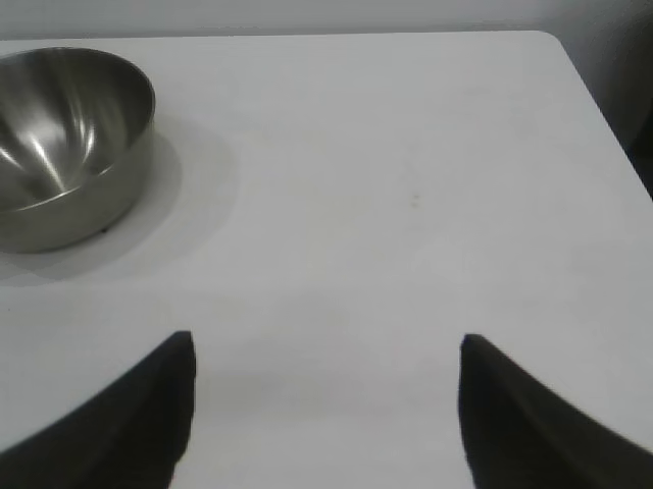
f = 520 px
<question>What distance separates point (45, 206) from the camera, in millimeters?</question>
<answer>Its depth is about 345 millimeters.</answer>
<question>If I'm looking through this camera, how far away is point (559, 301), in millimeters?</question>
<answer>I'd estimate 370 millimeters.</answer>
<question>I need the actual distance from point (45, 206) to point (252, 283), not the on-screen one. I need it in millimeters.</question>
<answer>I get 145 millimeters.</answer>
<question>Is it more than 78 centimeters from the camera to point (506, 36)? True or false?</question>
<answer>false</answer>
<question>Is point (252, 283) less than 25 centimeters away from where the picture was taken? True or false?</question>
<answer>false</answer>
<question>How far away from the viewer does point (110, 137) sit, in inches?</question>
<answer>Its depth is about 19 inches.</answer>
